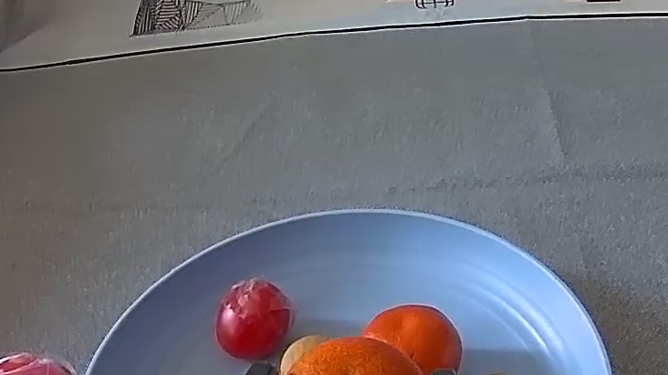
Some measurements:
**In the actual world, the red fruit at (251, 325) is how far from the light blue plate at (342, 266)?**
55 millimetres

**To grasp the red fruit at (251, 325), what opening width is needed?**
30 millimetres

**Could you estimate how far the red fruit at (251, 325) is from the camera?**
271 millimetres

